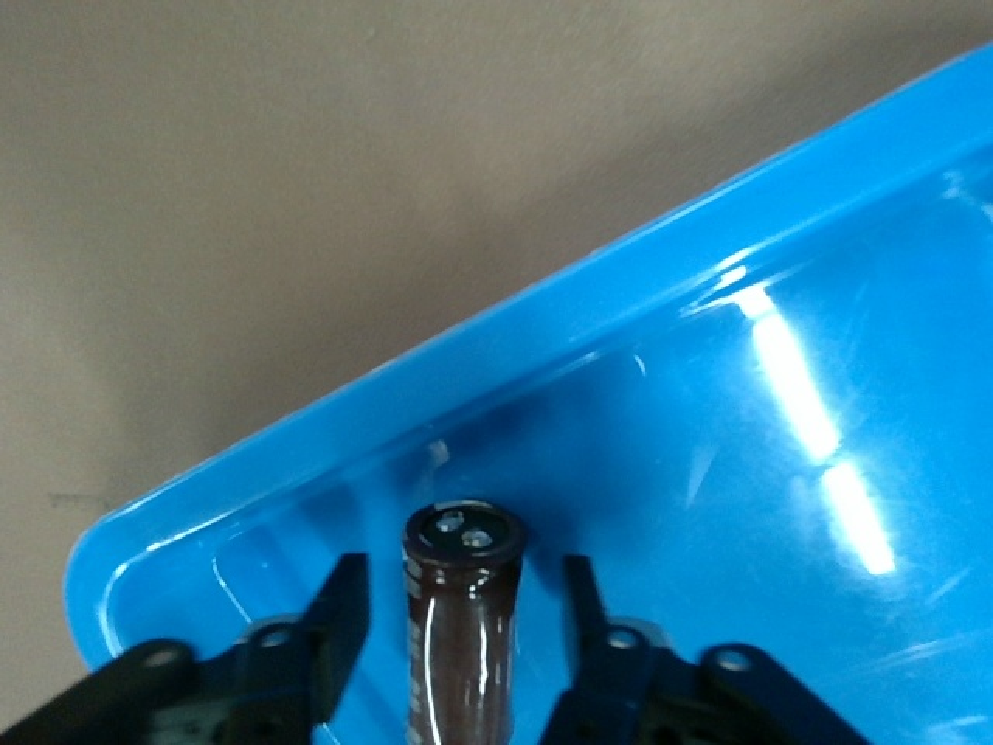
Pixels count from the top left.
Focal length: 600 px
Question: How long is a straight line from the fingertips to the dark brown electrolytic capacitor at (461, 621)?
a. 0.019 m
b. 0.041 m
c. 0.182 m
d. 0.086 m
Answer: b. 0.041 m

